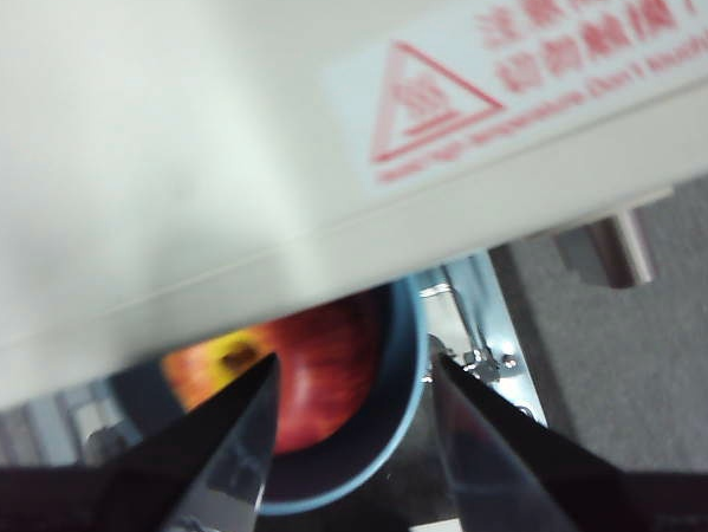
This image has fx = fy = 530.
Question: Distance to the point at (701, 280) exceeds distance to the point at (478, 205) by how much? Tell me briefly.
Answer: Something like 17.0 cm.

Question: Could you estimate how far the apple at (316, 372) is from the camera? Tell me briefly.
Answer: Close to 16.4 cm.

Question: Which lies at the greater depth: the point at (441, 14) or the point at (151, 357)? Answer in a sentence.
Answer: That's the point at (151, 357).

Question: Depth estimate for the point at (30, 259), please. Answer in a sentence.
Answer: It's roughly 11.5 cm from the lens.

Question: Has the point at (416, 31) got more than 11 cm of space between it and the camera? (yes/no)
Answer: No.

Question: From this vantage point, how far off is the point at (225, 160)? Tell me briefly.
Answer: Close to 9.9 cm.

